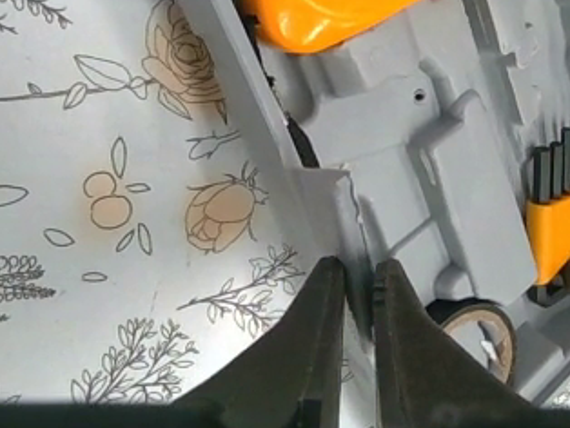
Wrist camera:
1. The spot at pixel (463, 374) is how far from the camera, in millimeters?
85 millimeters, roughly.
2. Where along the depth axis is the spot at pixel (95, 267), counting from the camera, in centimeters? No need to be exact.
16 centimeters.
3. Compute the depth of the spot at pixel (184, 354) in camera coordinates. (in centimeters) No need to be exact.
Estimated at 18 centimeters.
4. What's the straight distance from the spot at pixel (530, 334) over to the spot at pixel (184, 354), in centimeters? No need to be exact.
~11 centimeters
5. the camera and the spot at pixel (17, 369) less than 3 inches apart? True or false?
false
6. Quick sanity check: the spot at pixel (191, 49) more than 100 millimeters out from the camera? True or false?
true
